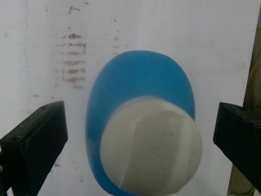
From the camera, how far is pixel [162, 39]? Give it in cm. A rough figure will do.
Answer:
24 cm
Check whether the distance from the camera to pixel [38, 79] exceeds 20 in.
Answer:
No
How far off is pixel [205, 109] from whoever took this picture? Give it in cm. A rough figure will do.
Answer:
26 cm
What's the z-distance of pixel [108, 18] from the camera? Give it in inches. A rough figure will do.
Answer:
9 in
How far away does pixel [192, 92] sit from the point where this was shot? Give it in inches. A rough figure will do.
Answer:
10 in
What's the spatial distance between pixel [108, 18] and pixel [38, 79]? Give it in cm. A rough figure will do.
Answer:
12 cm
